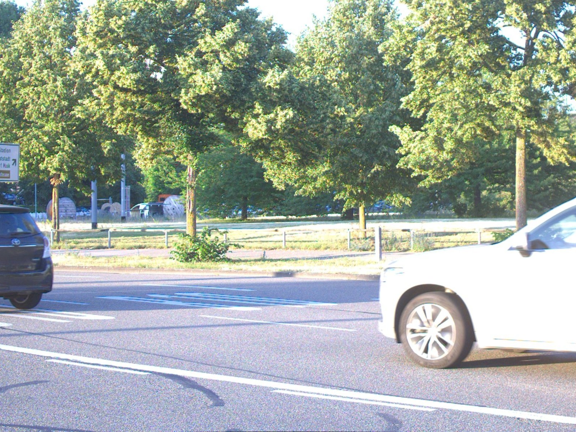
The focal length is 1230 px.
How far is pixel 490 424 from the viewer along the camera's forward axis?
28.9 ft

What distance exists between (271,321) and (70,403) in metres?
7.31

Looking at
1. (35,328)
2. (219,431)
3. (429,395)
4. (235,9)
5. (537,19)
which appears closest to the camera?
(219,431)

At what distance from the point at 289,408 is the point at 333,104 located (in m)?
24.1

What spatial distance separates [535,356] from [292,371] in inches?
89.0

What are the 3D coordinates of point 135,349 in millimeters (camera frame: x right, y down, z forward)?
(-1645, 1433, 13282)

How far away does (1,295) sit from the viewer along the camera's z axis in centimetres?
1691

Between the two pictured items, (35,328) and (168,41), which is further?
(168,41)

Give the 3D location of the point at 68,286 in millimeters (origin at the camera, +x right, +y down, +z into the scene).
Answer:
(-3160, 1012, 17779)

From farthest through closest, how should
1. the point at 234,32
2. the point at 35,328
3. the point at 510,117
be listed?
the point at 234,32, the point at 510,117, the point at 35,328

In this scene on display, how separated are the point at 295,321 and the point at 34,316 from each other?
3.69m

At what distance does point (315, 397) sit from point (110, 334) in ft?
17.4

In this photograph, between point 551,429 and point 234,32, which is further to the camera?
point 234,32

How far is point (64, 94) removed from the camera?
143ft

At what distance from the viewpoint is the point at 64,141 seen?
44.6m

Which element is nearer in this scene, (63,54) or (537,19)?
(537,19)

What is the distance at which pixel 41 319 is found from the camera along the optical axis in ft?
55.8

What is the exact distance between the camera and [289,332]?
15.1 meters

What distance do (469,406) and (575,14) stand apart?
705 inches

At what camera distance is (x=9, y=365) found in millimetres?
11889

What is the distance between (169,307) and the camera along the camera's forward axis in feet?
62.7

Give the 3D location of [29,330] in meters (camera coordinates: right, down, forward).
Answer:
(-3.20, 1.41, 15.27)

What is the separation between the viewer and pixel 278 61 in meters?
33.3
